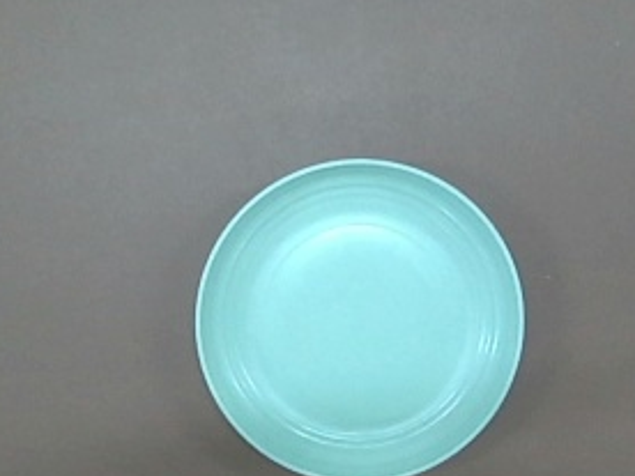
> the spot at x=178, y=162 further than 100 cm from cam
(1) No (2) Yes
(1) No
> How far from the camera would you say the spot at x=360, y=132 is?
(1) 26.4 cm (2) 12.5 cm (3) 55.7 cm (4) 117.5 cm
(3) 55.7 cm
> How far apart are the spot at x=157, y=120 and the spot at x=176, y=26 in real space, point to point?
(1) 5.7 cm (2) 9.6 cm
(1) 5.7 cm
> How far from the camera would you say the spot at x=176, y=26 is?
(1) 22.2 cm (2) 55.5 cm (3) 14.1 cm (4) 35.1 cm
(2) 55.5 cm
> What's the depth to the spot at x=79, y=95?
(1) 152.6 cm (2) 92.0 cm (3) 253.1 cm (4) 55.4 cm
(4) 55.4 cm
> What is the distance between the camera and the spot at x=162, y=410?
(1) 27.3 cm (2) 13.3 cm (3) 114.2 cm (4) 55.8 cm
(4) 55.8 cm
